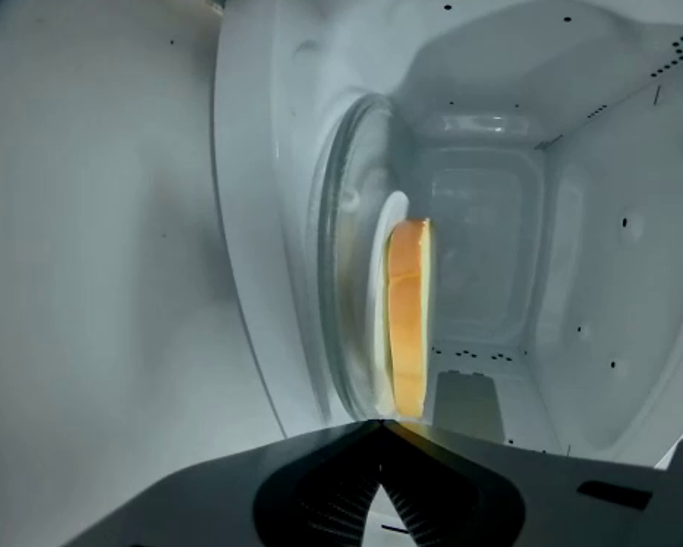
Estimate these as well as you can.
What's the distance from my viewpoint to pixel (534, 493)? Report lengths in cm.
2.5 centimeters
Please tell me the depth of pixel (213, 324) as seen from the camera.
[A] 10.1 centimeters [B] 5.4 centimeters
[A]
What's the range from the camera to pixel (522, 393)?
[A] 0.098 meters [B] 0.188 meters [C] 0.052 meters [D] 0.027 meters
[B]
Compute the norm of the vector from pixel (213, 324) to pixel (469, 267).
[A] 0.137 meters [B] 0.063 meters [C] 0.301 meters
[C]
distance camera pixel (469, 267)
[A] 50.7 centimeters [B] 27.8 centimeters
[B]
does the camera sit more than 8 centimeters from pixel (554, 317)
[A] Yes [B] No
[A]
